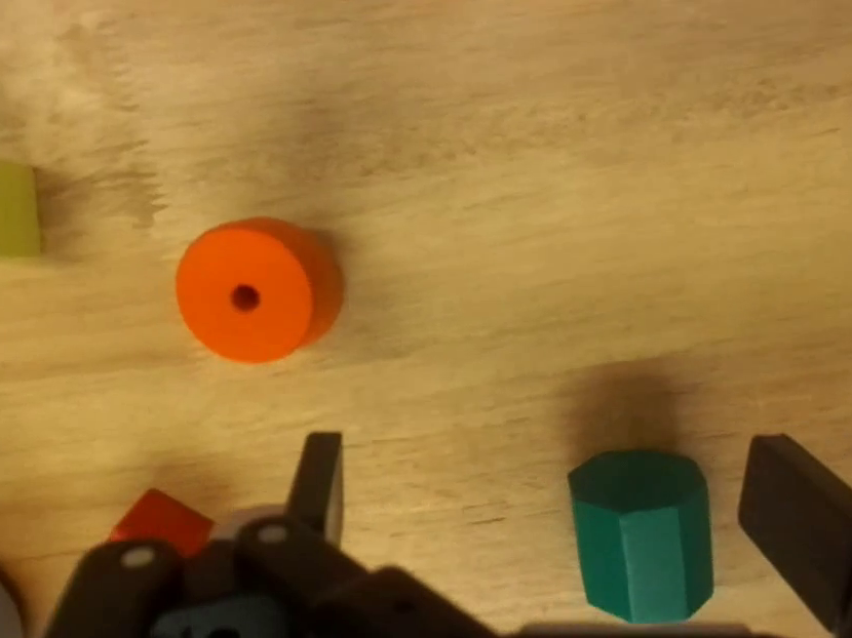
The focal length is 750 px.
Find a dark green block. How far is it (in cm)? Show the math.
Location: (645, 543)
Opposite edges: (576, 541), (711, 532)
Apparent size = √((711 − 576)² + (541 − 532)²) = 135 px
Physical size ≈ 3.8 cm
Depth = focal length × physical size / apparent size = 750 × 3.8 / 135 = 21.1 cm
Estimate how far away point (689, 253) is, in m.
0.22
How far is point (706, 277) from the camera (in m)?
0.22
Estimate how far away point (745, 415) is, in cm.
23.1
